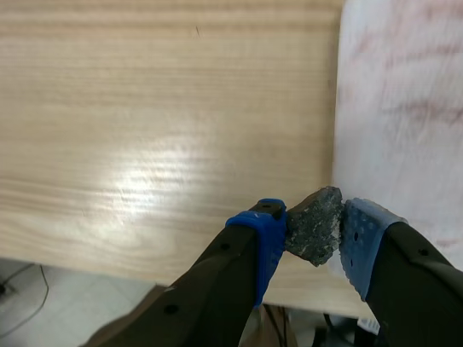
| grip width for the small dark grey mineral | 2.2 cm. |
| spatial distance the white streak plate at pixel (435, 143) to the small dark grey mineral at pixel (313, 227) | 5.7 cm. |
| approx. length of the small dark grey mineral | 3.2 cm. |
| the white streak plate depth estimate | 10.7 cm. |
